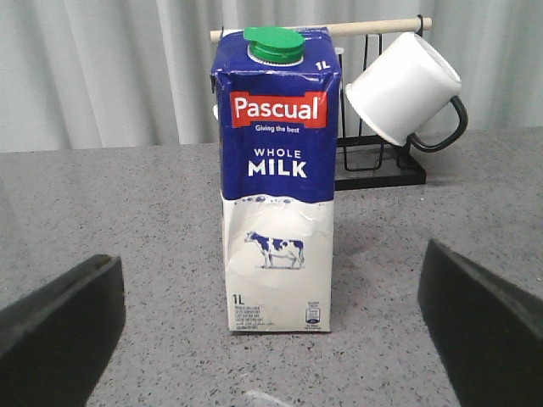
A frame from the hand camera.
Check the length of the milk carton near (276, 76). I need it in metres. 0.207 metres
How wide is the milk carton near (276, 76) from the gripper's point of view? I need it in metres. 0.068 metres
